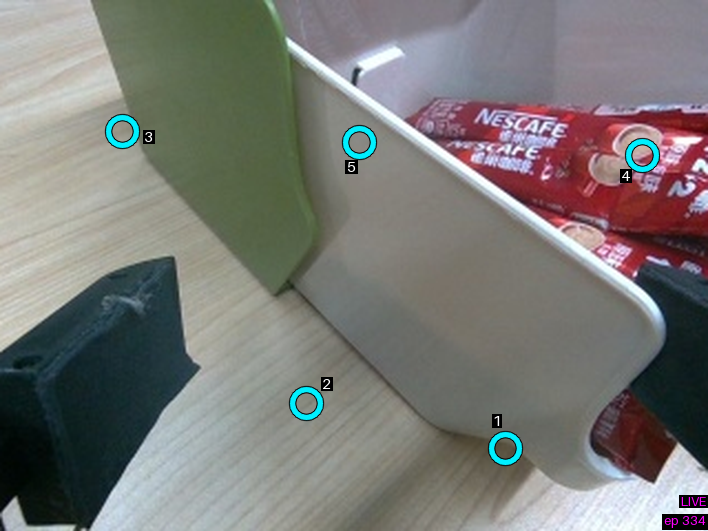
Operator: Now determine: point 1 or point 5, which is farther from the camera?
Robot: Point 1.
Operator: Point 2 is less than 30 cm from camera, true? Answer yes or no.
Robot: Yes.
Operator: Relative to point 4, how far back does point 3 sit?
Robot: 12.1 cm.
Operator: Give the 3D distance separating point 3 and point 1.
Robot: 25.5 cm.
